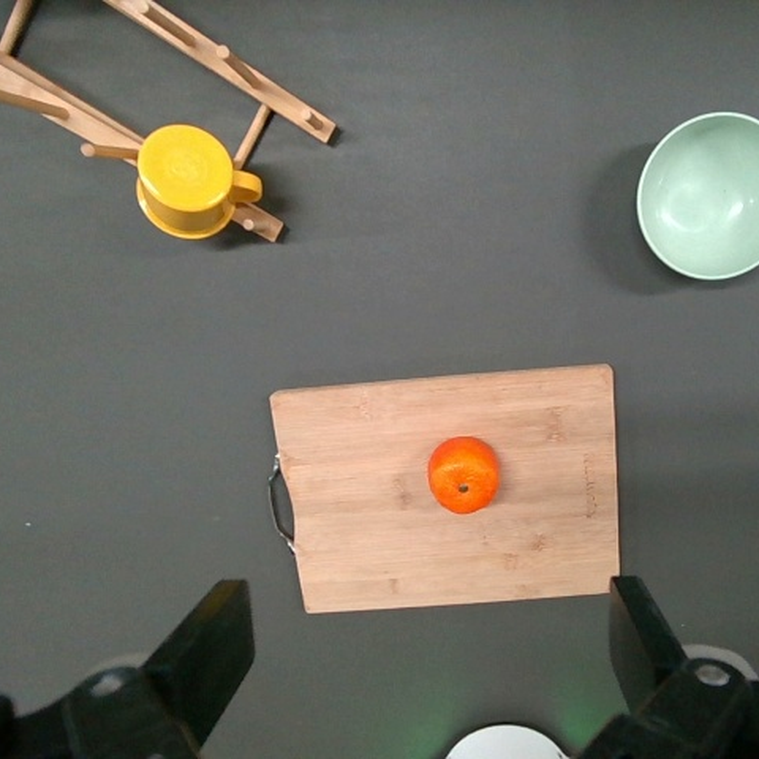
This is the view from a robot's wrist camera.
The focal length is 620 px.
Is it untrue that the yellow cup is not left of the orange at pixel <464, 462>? yes
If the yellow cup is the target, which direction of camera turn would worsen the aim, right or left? right
